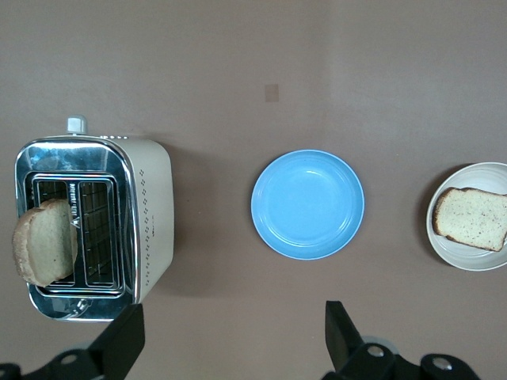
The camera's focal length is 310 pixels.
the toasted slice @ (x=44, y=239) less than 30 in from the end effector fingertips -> yes
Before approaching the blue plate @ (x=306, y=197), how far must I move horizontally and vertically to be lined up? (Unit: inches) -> right 4.0 and up 0.8
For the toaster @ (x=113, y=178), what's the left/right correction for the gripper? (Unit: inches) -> left 6.5
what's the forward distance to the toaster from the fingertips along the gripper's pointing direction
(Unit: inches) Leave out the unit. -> 8.5
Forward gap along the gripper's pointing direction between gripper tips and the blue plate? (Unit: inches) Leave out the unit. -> 15.4
